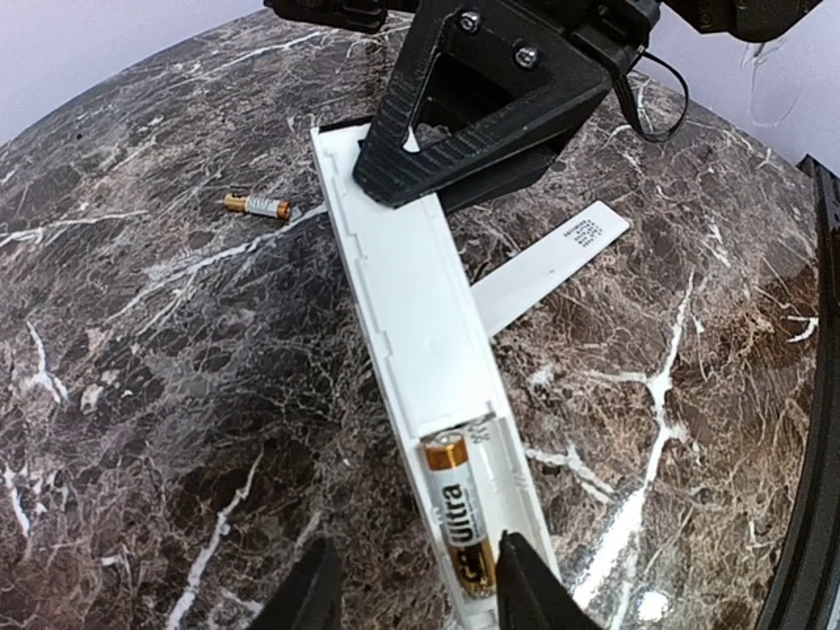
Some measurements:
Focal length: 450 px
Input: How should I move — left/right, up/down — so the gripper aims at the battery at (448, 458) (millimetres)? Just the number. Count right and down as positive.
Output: (+7, -16)
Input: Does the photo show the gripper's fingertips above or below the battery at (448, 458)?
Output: below
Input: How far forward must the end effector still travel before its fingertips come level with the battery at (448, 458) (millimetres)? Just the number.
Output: 16
